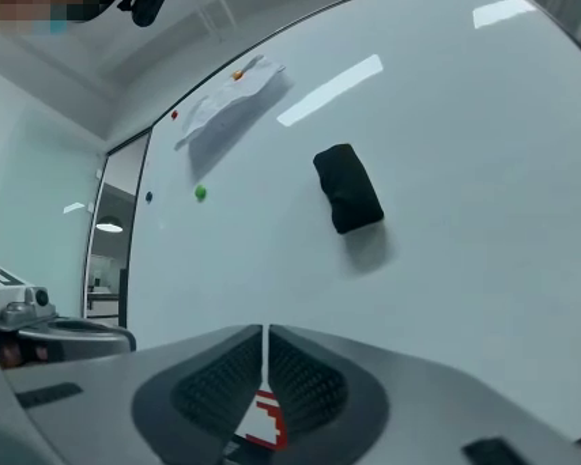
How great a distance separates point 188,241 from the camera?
384mm

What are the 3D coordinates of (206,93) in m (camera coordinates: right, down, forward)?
(-0.236, -0.408, 0.490)

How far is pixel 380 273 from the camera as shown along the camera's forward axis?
0.22m

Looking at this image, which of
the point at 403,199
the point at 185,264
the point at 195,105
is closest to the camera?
the point at 403,199

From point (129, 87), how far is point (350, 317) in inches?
111.52

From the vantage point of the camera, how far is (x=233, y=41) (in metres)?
1.27

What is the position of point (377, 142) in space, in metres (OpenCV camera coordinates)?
(0.116, -0.117, 0.249)

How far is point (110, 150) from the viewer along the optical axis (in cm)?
136.2

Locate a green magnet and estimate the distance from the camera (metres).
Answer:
(197, 195), 0.393 metres

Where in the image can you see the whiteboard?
[482, 195]

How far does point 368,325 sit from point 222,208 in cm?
29.4

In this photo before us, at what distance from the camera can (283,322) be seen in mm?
258

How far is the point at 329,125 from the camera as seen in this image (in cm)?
28.7

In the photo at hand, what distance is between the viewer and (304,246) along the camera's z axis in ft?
0.88

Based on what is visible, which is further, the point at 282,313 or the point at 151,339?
the point at 151,339

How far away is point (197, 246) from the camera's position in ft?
1.21

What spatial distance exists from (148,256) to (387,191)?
1.756ft

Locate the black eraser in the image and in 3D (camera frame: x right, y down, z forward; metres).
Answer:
(349,189), at (0.065, -0.047, 0.223)

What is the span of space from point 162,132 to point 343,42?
602 mm

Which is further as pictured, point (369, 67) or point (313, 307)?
point (369, 67)
